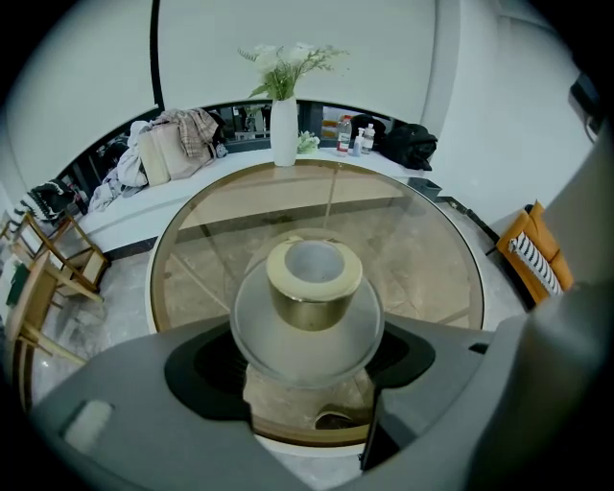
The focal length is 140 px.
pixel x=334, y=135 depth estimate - 99 cm
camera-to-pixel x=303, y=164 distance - 45 cm
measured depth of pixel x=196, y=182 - 56 cm
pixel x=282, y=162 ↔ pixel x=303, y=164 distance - 9 cm
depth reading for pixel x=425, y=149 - 71 cm
